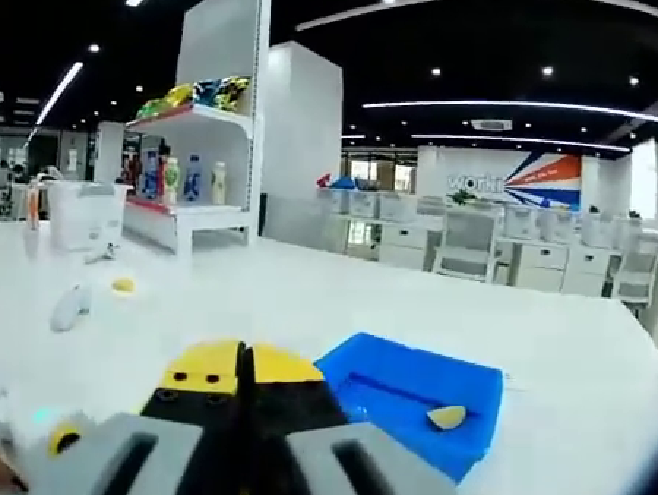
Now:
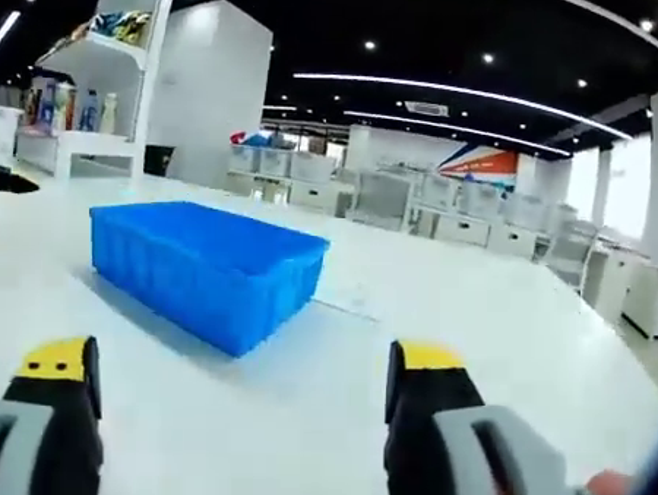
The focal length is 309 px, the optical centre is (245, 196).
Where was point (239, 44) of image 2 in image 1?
[312, 85]
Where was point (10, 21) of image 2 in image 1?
[74, 71]
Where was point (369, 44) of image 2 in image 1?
[435, 71]
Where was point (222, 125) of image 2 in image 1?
[308, 169]
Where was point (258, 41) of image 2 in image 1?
[329, 80]
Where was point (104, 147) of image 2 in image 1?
[221, 219]
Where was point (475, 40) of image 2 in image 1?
[533, 54]
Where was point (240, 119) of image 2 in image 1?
[323, 161]
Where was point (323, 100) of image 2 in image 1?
[391, 126]
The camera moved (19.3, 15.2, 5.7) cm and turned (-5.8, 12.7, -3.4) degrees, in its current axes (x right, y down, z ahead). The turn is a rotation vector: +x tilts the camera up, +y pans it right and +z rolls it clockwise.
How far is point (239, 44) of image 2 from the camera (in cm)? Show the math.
In image 1: (312, 85)
Lens distortion: too large to triangulate
Estimated depth ≈ 314.0 cm
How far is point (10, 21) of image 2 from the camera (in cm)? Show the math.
In image 1: (74, 71)
Lens distortion: too large to triangulate
Estimated depth ≈ 303.8 cm
